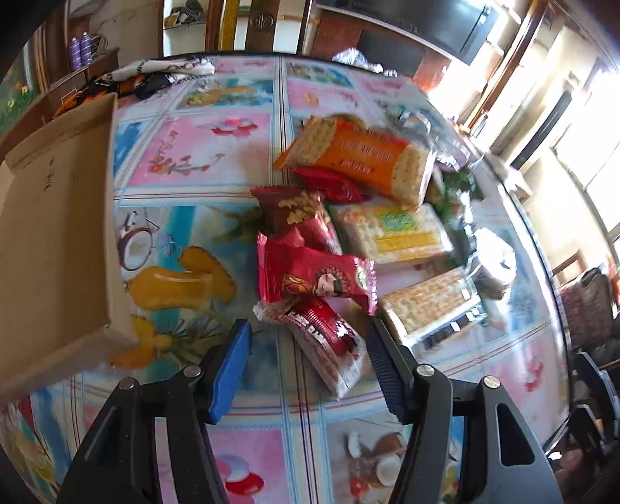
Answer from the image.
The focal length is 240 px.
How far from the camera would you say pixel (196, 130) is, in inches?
Its depth is about 7.9 in.
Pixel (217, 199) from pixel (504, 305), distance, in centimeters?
approx 28.3 cm
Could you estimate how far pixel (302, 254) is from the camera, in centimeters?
11.7 cm or so.
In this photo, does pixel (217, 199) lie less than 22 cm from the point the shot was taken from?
yes
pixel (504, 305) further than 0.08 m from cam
yes
